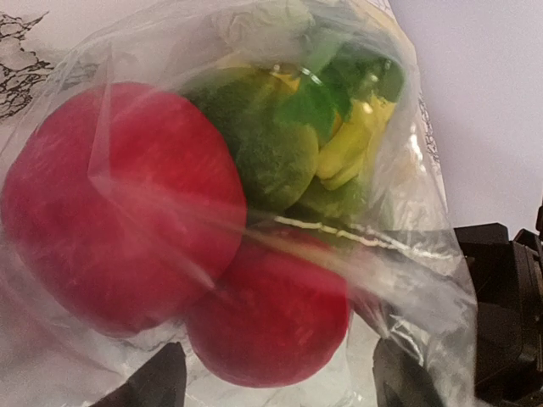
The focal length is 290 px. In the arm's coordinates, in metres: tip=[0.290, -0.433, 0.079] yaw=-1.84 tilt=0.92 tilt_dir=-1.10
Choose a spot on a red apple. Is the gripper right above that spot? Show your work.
Red apple: pixel (129, 262)
Going straight down, the gripper lands at: (279, 358)
Offset right in the image ≈ -0.049 m
Offset up in the image ≈ 0.035 m
Image right, in the arm's axes = (cos(yaw), sin(yaw)) = (cos(-1.84), sin(-1.84)) = (-0.266, -0.964)
Image up, in the arm's axes = (-sin(yaw), cos(yaw)) = (0.964, -0.266)
Move = offset right × image right + offset up × image up = -0.049 × (-0.266, -0.964) + 0.035 × (0.964, -0.266) = (0.047, 0.038) m
New position = tip + move = (0.290, -0.433) + (0.047, 0.038) = (0.337, -0.395) m
Length of the move = √(0.047² + 0.038²) = 0.060 m
Lined up (within 0.02 m)? 0.060 ≥ 0.02, so no
